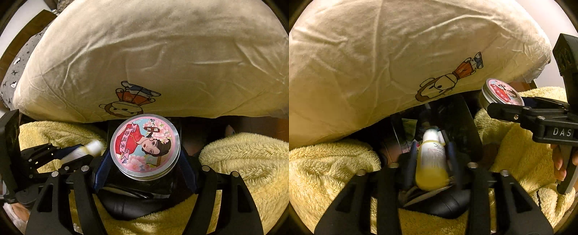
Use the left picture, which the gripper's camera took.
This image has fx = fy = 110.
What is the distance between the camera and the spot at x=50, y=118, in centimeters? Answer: 24.3 cm
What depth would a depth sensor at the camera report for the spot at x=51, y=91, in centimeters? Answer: 12.5 cm
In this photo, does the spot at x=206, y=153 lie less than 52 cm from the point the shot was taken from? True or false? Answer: True
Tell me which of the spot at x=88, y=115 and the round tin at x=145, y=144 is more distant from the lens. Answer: The spot at x=88, y=115
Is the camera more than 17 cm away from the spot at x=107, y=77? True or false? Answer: False
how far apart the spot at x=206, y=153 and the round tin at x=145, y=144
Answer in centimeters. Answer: 22.6 cm
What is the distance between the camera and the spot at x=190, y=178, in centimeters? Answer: 7.0 cm
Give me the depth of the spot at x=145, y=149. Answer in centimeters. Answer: 9.3 cm
